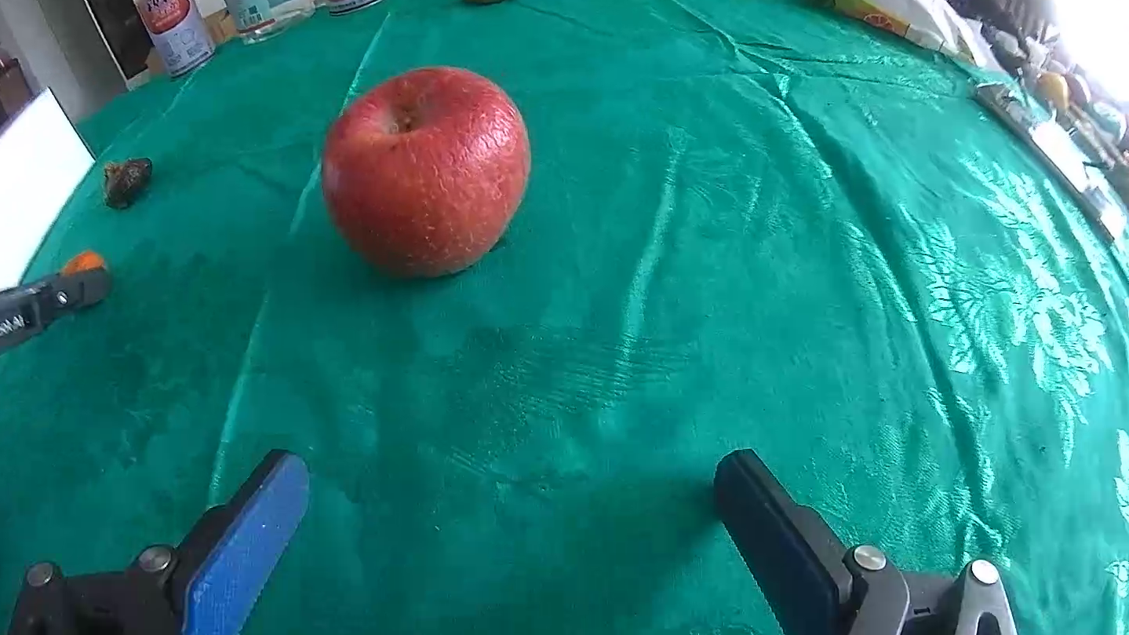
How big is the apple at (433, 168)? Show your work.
Actual size ≈ 6.4 cm
Endpoints: (340, 231), (519, 111)
Size in the image = √((519 − 340)² + (231 − 111)²) = 216 px
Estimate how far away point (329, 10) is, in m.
0.411
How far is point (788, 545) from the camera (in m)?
0.070
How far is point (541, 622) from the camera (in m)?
0.096
